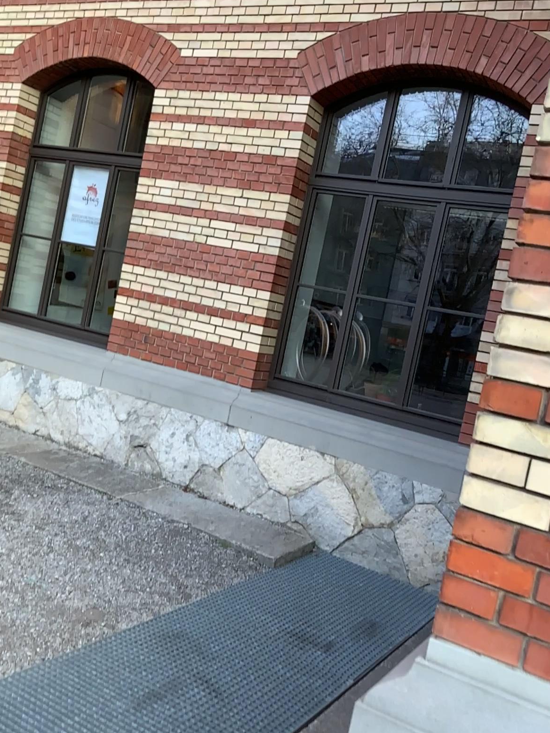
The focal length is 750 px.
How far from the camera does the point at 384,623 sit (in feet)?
14.0

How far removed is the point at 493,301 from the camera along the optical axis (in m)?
1.59

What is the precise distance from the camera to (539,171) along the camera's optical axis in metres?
1.52

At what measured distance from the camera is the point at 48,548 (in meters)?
4.40

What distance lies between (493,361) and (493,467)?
0.72 feet

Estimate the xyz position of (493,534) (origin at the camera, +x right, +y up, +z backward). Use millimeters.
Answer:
(451, -346, -1547)

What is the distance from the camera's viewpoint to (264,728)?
9.85 ft

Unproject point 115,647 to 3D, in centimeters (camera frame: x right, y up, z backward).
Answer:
(-72, -127, -344)

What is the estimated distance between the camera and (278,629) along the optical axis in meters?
3.97

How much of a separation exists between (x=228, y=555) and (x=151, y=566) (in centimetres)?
59

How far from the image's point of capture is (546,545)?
1.49m

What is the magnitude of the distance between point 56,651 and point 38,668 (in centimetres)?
17

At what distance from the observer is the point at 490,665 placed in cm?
154

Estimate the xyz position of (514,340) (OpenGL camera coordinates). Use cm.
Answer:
(49, 5, -154)

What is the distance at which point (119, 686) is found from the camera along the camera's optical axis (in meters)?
3.12
